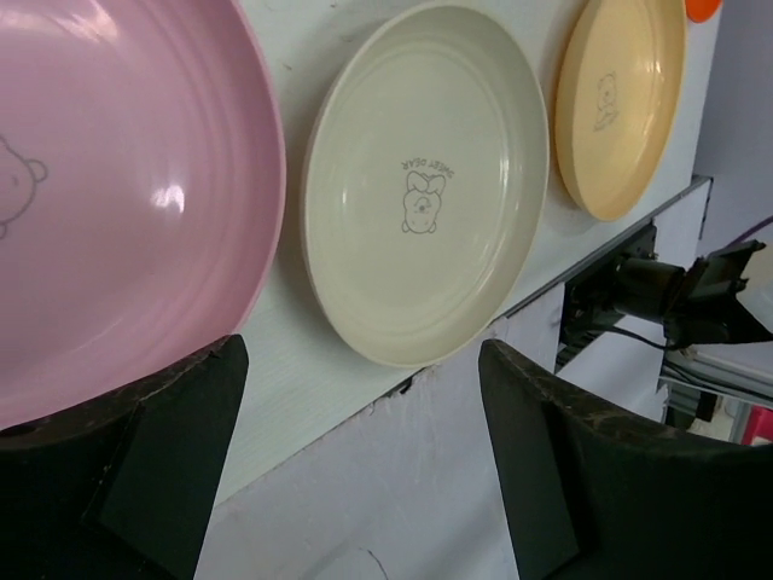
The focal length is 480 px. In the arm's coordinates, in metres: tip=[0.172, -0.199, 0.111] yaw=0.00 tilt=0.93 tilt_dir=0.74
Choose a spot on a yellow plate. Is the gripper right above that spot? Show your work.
Yellow plate: pixel (623, 61)
Going straight down, the gripper lands at: (246, 298)
Error right in the picture ≈ 0.370 m
Error up in the picture ≈ 0.128 m
Picture right, in the arm's axes = (cos(yaw), sin(yaw)) = (cos(0.00), sin(0.00)) = (1.000, 0.000)
Picture up, in the arm's axes = (-sin(yaw), cos(yaw)) = (0.000, 1.000)
Move = error right · picture right + error up · picture up = 0.370 · (1.000, 0.000) + 0.128 · (0.000, 1.000) = (0.370, 0.128) m
New position = tip + move = (0.172, -0.199) + (0.370, 0.128) = (0.542, -0.071) m
Distance to move = √(0.370² + 0.128²) = 0.392 m
Lined up (within 0.02 m)? 0.392 ≥ 0.02, so no
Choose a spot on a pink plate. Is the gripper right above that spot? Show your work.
Pink plate: pixel (143, 148)
Going straight down, the gripper lands at: (246, 298)
Error right in the picture ≈ -0.025 m
Error up in the picture ≈ 0.061 m
Picture right, in the arm's axes = (cos(yaw), sin(yaw)) = (cos(0.00), sin(0.00)) = (1.000, 0.000)
Picture up, in the arm's axes = (-sin(yaw), cos(yaw)) = (0.000, 1.000)
Move = error right · picture right + error up · picture up = -0.025 · (1.000, 0.000) + 0.061 · (0.000, 1.000) = (-0.025, 0.061) m
New position = tip + move = (0.172, -0.199) + (-0.025, 0.061) = (0.147, -0.138) m
Distance to move = √((-0.025)² + 0.061²) = 0.066 m
Lined up (within 0.02 m)? 0.066 ≥ 0.02, so no
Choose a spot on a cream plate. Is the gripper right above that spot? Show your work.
Cream plate: pixel (428, 160)
Going straight down, the gripper lands at: (246, 298)
Error right in the picture ≈ 0.130 m
Error up in the picture ≈ 0.052 m
Picture right, in the arm's axes = (cos(yaw), sin(yaw)) = (cos(0.00), sin(0.00)) = (1.000, 0.000)
Picture up, in the arm's axes = (-sin(yaw), cos(yaw)) = (0.000, 1.000)
Move = error right · picture right + error up · picture up = 0.130 · (1.000, 0.000) + 0.052 · (0.000, 1.000) = (0.130, 0.052) m
New position = tip + move = (0.172, -0.199) + (0.130, 0.052) = (0.302, -0.147) m
Distance to move = √(0.130² + 0.052²) = 0.140 m
Lined up (within 0.02 m)? 0.140 ≥ 0.02, so no
